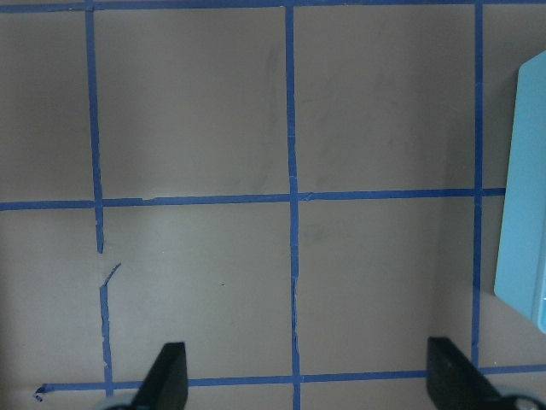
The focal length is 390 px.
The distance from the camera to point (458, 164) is 0.50 metres.
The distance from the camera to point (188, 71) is 0.49 metres.
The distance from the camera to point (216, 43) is 0.49 metres.
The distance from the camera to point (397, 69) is 0.49 metres.
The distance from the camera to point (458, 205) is 0.51 metres.
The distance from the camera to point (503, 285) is 0.50 metres.
